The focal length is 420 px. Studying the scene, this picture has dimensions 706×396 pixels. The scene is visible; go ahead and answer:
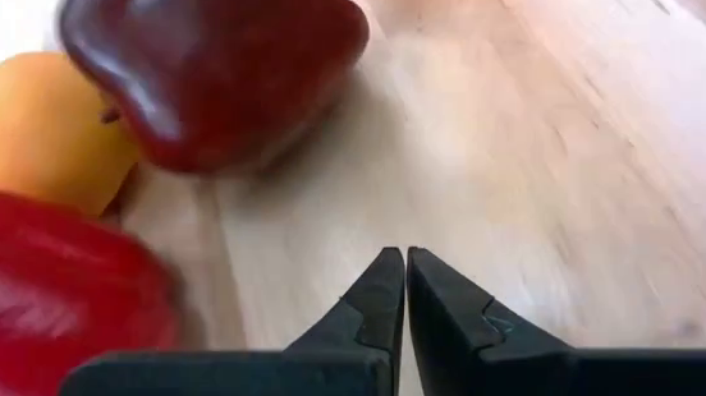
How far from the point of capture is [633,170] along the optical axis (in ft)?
0.39

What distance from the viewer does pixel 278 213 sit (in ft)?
0.50

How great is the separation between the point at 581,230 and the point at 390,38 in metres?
0.10

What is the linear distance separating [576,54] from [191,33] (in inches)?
4.83

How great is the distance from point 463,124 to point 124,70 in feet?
0.34

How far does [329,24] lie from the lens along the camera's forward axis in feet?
0.39

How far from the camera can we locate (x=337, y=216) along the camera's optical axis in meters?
0.14

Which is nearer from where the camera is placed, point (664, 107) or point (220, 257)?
point (664, 107)

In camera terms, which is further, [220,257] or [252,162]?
[220,257]

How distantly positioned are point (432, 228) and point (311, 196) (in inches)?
1.80

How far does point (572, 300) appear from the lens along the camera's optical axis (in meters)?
0.11

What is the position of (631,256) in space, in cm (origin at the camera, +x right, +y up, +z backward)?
(7.7, -1.6, -11.2)

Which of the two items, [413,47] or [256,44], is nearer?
[256,44]

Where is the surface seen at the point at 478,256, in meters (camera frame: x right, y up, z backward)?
(0.038, -0.018, -0.125)

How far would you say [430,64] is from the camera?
0.15m

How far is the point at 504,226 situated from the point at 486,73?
0.189 ft

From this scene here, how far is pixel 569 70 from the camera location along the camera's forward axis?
0.449 feet

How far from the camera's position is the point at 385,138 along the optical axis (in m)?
0.15

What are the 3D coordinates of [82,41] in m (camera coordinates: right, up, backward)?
(-0.070, 0.041, -0.108)

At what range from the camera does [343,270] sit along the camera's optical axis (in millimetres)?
137
